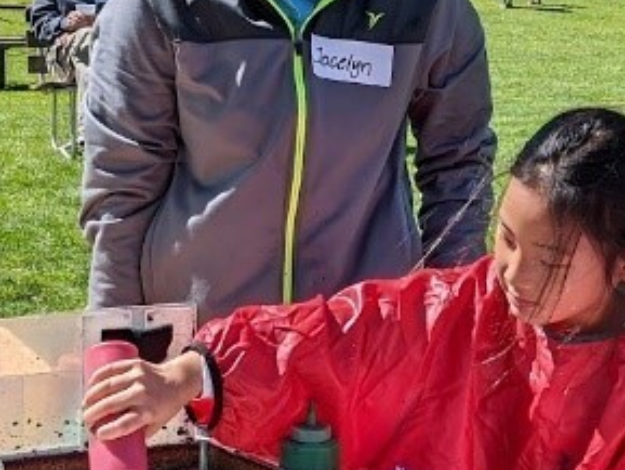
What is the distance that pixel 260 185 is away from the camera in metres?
2.63

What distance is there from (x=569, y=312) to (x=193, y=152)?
2.51 feet

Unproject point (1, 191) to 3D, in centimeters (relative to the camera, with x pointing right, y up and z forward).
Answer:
(-162, 23, 925)

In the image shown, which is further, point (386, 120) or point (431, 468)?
point (386, 120)

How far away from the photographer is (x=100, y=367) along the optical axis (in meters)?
1.94

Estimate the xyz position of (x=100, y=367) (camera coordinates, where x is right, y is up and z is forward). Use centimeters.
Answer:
(-23, -15, 194)

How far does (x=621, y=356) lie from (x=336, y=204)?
690mm

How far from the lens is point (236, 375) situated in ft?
6.83

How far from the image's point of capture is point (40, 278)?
7.15 m

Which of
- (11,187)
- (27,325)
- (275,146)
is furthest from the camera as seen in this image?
(11,187)

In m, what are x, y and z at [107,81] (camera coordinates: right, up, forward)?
(-0.31, 0.23, 2.64)

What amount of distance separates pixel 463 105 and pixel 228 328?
0.85 metres

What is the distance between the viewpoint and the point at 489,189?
2.86 meters

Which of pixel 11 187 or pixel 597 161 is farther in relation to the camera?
pixel 11 187

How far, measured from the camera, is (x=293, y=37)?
2.61m

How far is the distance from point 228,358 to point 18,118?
10.7 meters

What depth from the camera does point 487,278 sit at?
89.2 inches

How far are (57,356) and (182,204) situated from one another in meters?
0.60

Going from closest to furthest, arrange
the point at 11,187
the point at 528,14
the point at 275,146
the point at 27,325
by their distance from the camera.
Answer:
the point at 27,325 → the point at 275,146 → the point at 11,187 → the point at 528,14

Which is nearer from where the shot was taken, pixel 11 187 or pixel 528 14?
pixel 11 187

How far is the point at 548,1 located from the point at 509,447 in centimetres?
2347

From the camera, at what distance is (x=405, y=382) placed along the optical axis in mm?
2191

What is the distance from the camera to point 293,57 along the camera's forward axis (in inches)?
103
